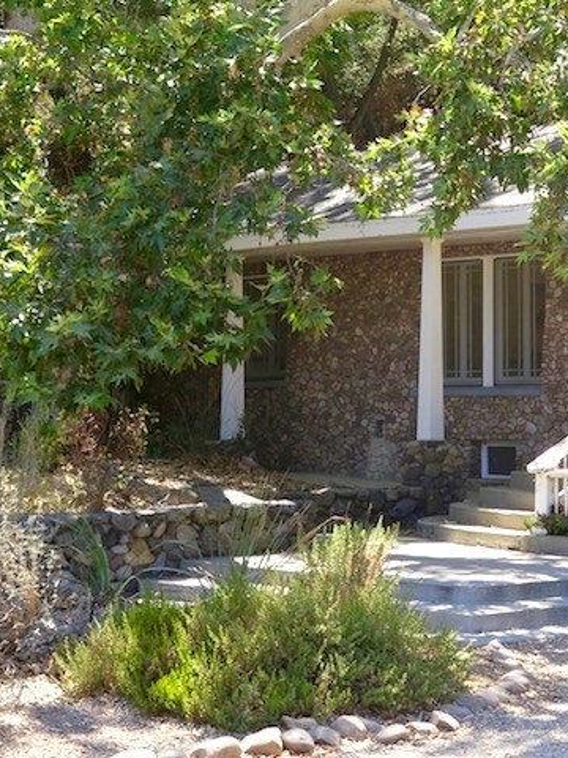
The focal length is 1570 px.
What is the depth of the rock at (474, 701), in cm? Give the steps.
Edges: (454, 703), (499, 701)
True span ~ 25.3 cm
Span in pixels = sqrt((499 - 454)**2 + (703 - 701)**2) = 45 px
Depth = focal length * true span / span in pixels = 1570 * 25.3 / 45 = 882.7 cm
